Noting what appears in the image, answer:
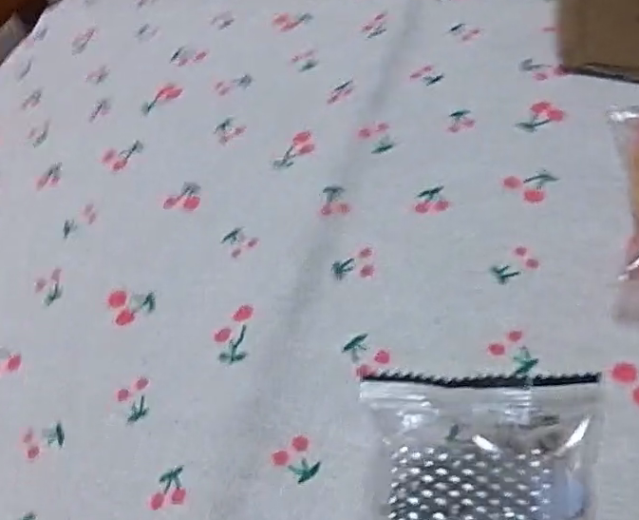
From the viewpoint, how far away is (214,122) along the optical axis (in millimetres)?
261

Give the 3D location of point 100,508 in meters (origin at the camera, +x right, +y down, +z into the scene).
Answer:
(-0.058, 0.062, 0.169)

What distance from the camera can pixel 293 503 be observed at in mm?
161

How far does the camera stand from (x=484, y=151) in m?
0.225

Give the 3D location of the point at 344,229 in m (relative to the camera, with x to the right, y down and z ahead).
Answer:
(0.007, -0.009, 0.213)

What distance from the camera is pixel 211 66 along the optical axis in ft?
0.941

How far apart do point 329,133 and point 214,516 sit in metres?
0.136

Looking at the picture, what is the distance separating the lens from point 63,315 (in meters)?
0.215

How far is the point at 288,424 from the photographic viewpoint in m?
0.175

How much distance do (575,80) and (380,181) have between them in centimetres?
8.6

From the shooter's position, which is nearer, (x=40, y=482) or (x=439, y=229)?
(x=40, y=482)

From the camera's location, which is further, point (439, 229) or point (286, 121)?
point (286, 121)

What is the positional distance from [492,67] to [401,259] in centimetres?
9.8

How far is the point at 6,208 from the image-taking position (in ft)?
0.842

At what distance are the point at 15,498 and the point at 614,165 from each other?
0.206 metres

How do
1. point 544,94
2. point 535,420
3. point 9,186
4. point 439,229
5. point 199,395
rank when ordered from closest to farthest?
point 535,420
point 199,395
point 439,229
point 544,94
point 9,186

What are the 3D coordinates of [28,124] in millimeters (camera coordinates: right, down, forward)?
(-128, -63, 291)

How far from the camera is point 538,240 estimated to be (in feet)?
0.647

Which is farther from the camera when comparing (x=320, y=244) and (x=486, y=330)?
(x=320, y=244)

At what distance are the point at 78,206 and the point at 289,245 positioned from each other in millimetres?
86

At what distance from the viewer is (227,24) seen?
31.0cm

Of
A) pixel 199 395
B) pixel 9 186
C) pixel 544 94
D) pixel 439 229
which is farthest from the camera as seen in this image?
pixel 9 186

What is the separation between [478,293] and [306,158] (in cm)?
8.0
